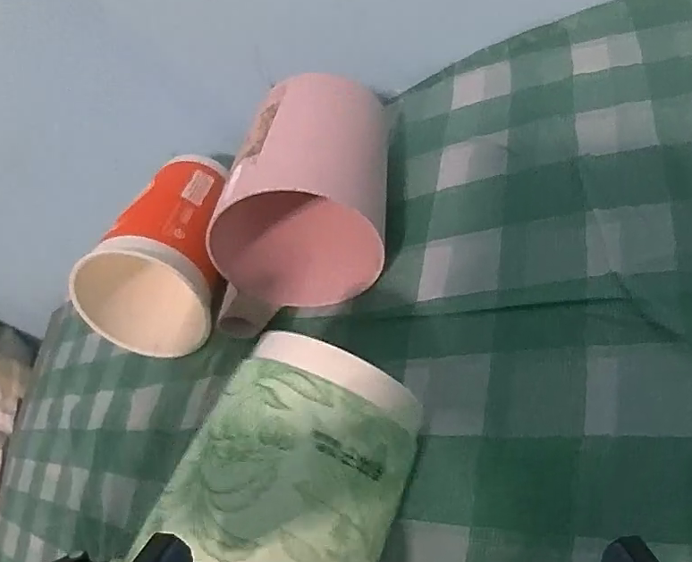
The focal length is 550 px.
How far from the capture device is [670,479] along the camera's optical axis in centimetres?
12.5

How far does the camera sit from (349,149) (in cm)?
22.7

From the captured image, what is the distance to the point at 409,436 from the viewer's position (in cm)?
16.6

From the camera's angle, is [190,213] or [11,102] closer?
[190,213]

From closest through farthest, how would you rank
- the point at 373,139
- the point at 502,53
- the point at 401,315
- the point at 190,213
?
the point at 401,315 < the point at 373,139 < the point at 502,53 < the point at 190,213

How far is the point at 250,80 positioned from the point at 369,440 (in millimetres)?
258

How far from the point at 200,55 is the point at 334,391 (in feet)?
0.834

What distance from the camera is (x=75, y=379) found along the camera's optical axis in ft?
1.434

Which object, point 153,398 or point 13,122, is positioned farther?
point 13,122

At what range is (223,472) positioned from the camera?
0.144m

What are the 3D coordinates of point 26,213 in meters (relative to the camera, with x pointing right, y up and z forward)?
(-0.300, 0.077, 0.460)

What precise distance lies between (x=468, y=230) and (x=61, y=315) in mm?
495

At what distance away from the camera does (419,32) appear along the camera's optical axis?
0.290 meters

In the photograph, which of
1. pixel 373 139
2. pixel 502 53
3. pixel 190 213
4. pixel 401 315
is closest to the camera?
pixel 401 315

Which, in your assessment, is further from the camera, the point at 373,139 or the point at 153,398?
the point at 153,398

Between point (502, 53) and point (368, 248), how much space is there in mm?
145

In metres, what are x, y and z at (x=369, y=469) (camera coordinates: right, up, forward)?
(0.006, -0.054, 0.152)

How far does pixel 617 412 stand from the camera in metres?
0.146

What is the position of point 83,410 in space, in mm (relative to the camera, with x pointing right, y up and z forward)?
(-208, -92, 392)

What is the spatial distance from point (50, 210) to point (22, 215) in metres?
0.038

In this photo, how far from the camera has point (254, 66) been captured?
0.323 m

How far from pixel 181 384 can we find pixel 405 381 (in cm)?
15.7

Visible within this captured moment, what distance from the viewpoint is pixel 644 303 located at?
15.9 centimetres
